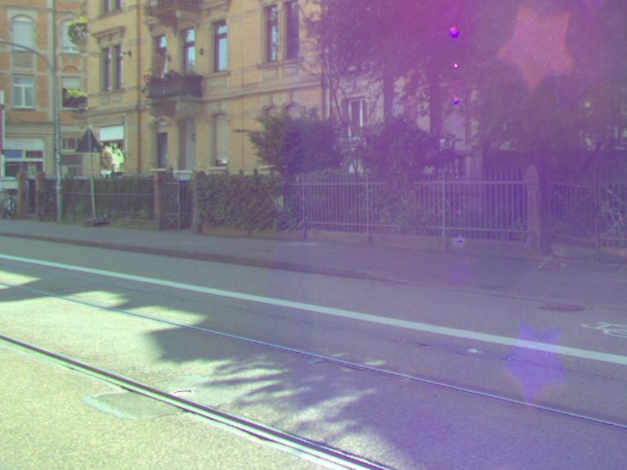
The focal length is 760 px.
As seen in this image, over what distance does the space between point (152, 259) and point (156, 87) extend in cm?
1811

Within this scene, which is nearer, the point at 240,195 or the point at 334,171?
the point at 240,195

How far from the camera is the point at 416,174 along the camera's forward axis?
1477 cm

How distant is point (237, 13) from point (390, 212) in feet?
47.2

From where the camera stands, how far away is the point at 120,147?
137 feet

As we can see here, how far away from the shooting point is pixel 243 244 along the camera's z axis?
662 inches

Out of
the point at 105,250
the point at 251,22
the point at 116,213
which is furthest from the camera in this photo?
the point at 251,22

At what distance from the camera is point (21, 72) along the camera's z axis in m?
54.8

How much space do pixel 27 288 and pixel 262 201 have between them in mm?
7659

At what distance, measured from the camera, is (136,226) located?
23.0 metres

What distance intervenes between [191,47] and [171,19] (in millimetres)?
1379

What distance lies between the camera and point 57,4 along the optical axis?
55.1 m

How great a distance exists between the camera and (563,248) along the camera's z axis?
1210cm

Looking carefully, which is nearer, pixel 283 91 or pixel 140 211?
pixel 140 211

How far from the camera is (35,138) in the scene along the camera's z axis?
55431 millimetres

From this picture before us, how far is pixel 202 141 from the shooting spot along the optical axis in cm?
3193

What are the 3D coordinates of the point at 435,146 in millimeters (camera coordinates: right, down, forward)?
(2452, -1717, 15039)

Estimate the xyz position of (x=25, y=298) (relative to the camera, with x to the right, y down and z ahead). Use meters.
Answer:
(-3.51, 0.73, 10.47)

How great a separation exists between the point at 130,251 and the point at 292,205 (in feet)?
11.7

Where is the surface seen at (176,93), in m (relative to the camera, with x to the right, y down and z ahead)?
(-5.27, -5.49, 31.17)

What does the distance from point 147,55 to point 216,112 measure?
6.26m

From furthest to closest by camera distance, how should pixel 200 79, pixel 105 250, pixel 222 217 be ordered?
1. pixel 200 79
2. pixel 222 217
3. pixel 105 250
